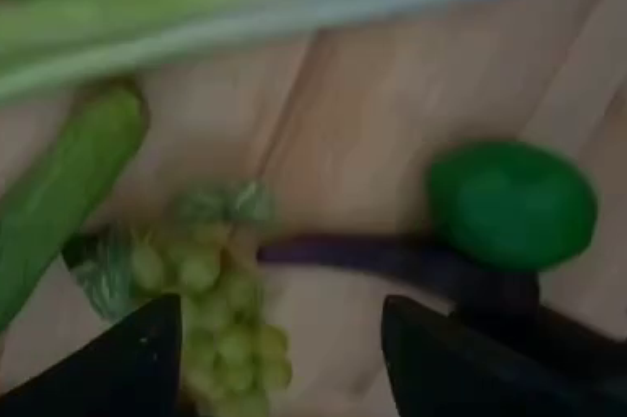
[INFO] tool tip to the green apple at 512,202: 19.4 cm
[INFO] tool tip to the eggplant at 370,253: 19.3 cm
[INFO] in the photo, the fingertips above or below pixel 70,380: above
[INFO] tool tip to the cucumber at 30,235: 14.6 cm
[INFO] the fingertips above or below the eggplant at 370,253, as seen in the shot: below
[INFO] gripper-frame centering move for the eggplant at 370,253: right by 6.0 cm, down by 5.5 cm
